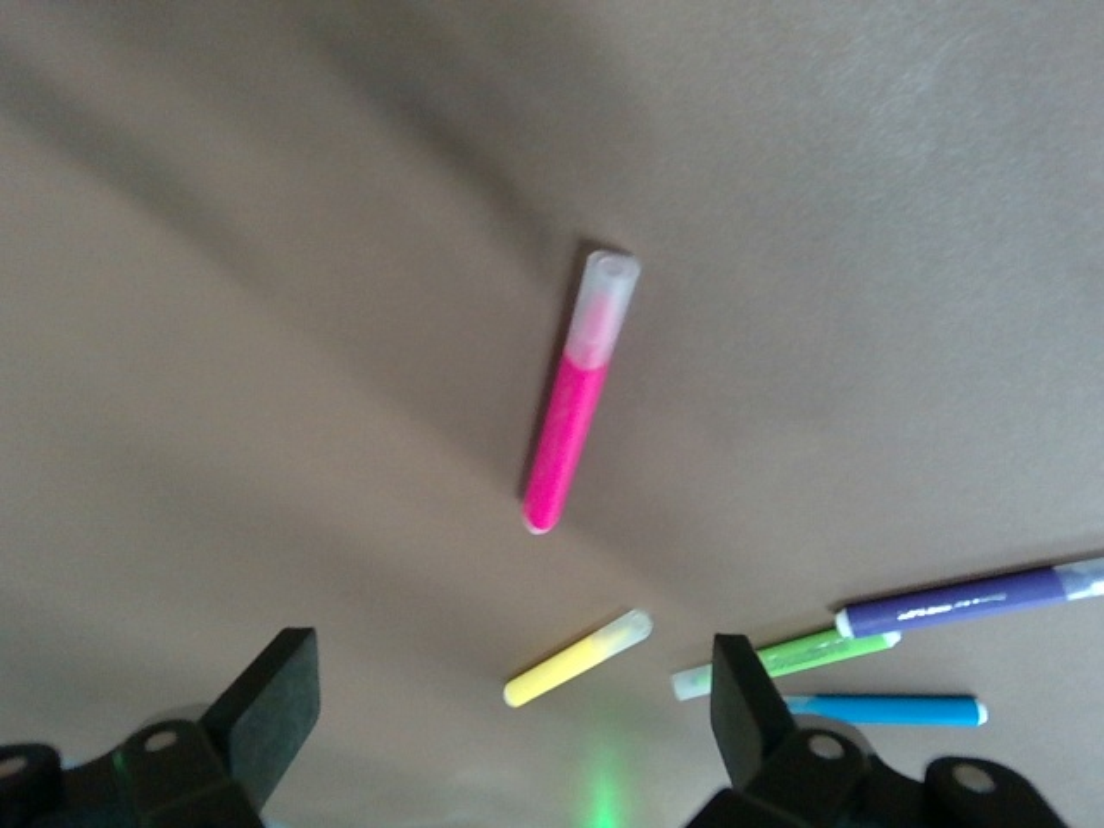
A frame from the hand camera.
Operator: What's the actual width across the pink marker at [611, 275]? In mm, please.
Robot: About 15 mm.
